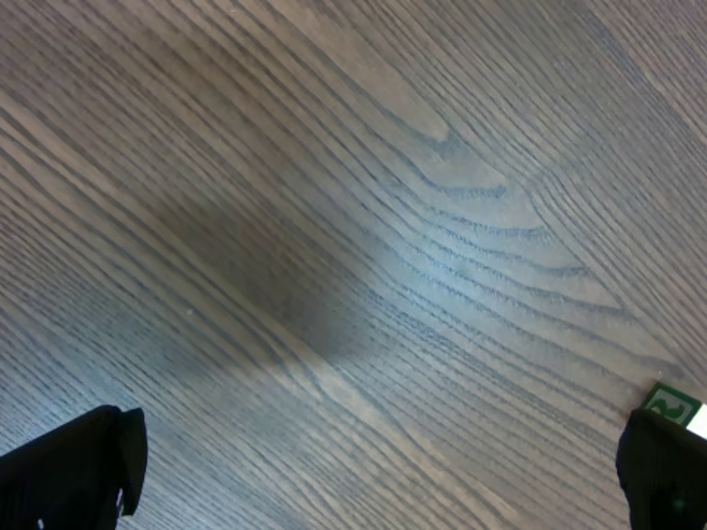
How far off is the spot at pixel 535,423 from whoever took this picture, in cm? ~25.5cm
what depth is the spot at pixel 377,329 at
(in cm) ~23.7cm
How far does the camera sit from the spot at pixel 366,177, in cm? ~22.7cm
